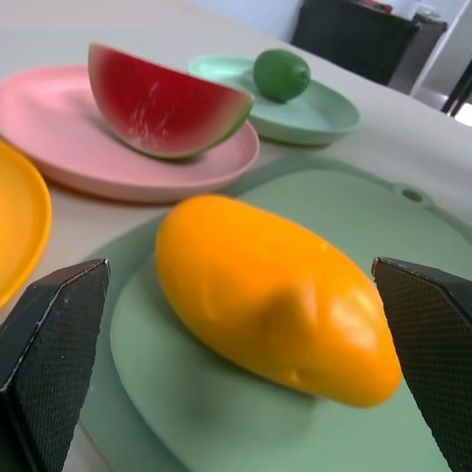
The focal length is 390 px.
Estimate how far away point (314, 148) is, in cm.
36.7
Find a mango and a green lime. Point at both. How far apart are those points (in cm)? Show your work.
Mango: at (271, 297), depth ≈ 13.2 cm
Green lime: at (280, 73), depth ≈ 39.9 cm
Difference in the image plane ≈ 19.9 cm
Depth difference = 39.9 - 13.2 = 26.7 cm
Distance = sqrt(difference in the image plane^2 + depth difference^2) = sqrt(19.9^2 + 26.7^2) = 33.3 cm
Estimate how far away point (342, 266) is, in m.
0.145
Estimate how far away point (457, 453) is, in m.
0.068
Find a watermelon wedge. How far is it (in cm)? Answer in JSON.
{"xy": [169, 113], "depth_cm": 26.7}
